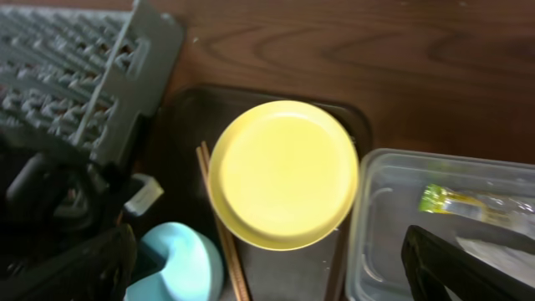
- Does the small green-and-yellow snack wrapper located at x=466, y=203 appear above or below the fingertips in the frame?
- The small green-and-yellow snack wrapper located at x=466, y=203 appears above the fingertips in the frame.
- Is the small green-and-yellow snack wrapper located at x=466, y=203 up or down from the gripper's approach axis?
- In the gripper's frame, the vertical direction toward the small green-and-yellow snack wrapper located at x=466, y=203 is down.
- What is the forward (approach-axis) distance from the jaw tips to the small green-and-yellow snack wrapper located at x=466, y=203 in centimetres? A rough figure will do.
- 14 cm or so.
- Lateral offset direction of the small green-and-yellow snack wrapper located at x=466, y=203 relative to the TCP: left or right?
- Right for the small green-and-yellow snack wrapper located at x=466, y=203.
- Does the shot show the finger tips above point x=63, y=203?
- No.
